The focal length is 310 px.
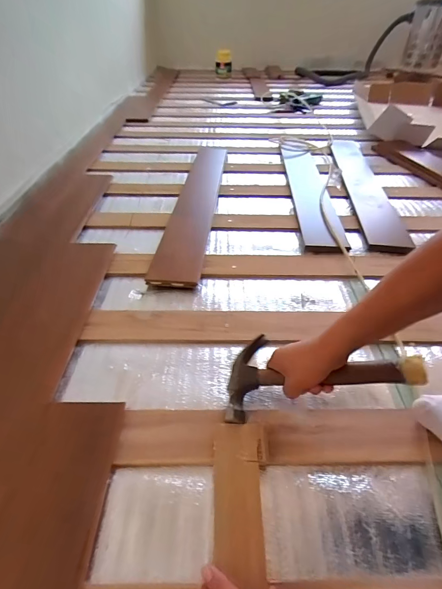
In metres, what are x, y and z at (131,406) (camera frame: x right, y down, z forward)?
(-0.146, 0.183, 0.510)

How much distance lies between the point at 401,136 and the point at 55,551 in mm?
1815

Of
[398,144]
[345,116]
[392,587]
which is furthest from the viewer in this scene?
[345,116]

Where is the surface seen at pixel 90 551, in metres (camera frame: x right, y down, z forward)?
(-0.161, 0.315, 0.383)

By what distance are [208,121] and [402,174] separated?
1008mm

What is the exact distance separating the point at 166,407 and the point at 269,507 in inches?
8.20

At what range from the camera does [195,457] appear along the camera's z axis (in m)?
0.45

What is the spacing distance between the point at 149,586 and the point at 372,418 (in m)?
0.38

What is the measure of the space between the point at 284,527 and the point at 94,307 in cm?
52.9

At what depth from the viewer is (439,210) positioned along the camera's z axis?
1.03 m

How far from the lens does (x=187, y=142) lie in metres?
1.47

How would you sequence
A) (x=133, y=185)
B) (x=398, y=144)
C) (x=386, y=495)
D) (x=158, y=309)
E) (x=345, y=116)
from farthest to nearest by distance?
(x=345, y=116), (x=398, y=144), (x=133, y=185), (x=158, y=309), (x=386, y=495)

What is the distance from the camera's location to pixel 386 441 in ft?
1.57

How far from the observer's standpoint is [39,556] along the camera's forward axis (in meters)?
0.37

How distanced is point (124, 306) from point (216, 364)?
0.25 metres

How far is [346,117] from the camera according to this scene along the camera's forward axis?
1827mm

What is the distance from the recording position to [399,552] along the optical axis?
14.92 inches

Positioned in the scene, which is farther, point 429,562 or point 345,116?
point 345,116

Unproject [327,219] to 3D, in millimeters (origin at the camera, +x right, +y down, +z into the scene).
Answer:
(328, -232, 963)

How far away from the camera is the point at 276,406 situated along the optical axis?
1.700 feet

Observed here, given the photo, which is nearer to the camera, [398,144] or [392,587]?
[392,587]

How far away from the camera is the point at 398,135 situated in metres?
1.45

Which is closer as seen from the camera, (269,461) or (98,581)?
(98,581)
